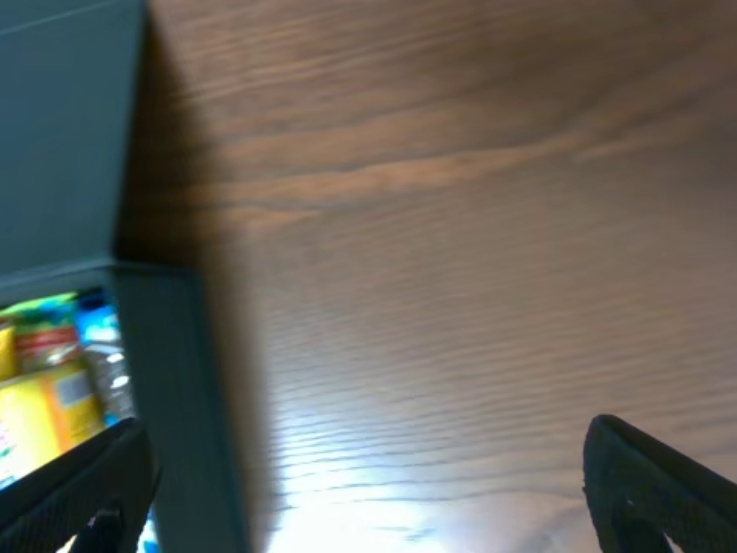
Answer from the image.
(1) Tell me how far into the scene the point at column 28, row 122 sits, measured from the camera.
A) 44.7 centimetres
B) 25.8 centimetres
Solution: B)
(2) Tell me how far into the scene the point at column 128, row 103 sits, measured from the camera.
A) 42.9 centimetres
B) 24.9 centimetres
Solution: B)
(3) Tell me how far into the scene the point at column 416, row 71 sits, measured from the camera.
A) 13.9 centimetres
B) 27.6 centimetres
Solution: B)
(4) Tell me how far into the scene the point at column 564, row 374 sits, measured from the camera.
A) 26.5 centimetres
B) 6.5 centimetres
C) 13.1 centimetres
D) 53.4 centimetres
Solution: A)
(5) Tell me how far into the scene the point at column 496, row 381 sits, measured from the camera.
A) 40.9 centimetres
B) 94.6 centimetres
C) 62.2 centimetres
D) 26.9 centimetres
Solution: D)
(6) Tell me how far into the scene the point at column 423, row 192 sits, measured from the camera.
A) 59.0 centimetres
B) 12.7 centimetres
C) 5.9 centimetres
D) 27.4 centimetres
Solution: D)
